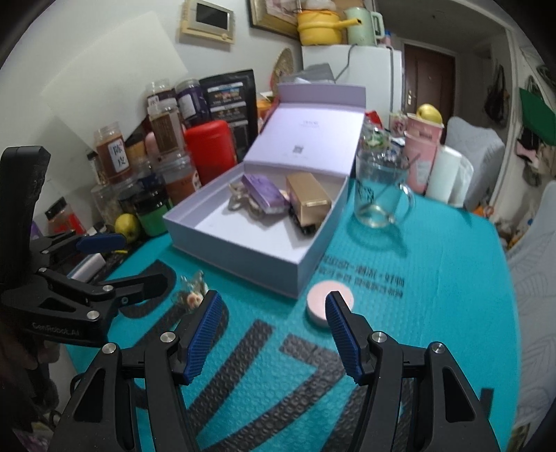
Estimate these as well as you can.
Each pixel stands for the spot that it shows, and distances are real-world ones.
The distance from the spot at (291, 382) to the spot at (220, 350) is 79 mm.
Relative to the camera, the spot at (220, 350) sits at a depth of 194 mm.
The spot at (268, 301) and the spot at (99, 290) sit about 180 mm from each other.
